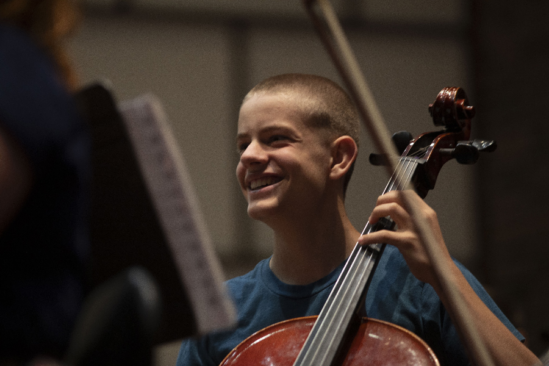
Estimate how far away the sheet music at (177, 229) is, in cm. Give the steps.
Endpoints: (137, 97), (219, 330)
True span ≈ 28.1 cm
Span in the image = √((219 - 137)² + (330 - 97)²) = 247 px
Focal length ≈ 2500 px
Depth = focal length · true span / span in the image = 2500 · 28.1 / 247 = 284.4 cm
